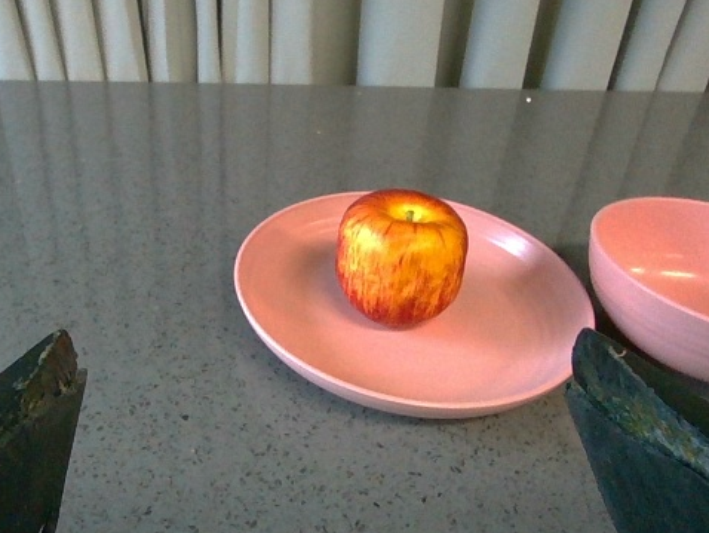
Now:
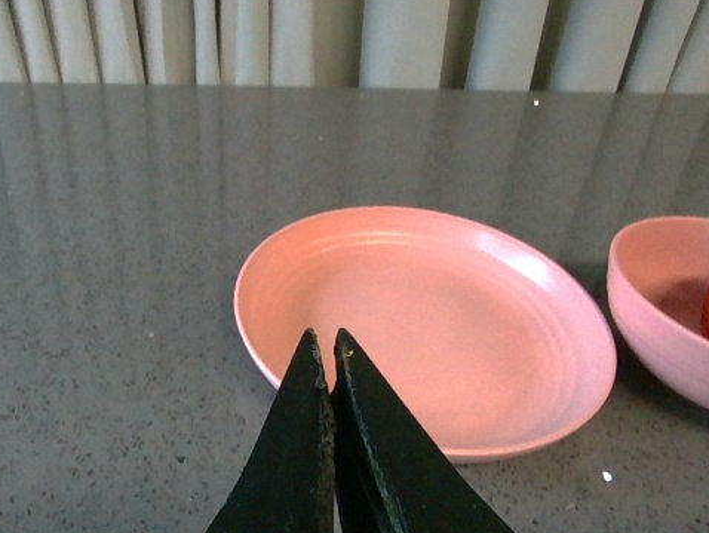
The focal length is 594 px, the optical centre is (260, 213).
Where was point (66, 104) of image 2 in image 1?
[71, 100]
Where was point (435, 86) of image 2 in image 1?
[430, 85]
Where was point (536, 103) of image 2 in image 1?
[528, 100]
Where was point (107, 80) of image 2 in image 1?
[111, 78]
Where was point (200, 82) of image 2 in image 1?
[202, 80]
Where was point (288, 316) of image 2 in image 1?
[286, 291]
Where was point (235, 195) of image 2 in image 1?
[235, 183]
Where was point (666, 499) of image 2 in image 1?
hidden
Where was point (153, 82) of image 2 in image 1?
[156, 80]
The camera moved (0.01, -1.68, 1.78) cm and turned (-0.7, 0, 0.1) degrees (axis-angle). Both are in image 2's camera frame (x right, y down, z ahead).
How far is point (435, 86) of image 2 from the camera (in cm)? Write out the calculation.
Same point in image 1: (430, 85)
Lens distortion: small
With the camera's turn undone = (430, 85) rotated by (0.7, 0, -0.1) degrees = (430, 77)
Parallax in y = 77 − 86 = -9 px, too small to triangulate
Depth by eye ≈ 70.5 cm
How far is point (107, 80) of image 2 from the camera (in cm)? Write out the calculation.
Same point in image 1: (111, 78)
Lens distortion: small
With the camera's turn undone = (111, 78) rotated by (0.7, 0, -0.1) degrees = (110, 71)
Parallax in y = 71 − 80 = -9 px, too small to triangulate
Depth by eye ≈ 70.0 cm
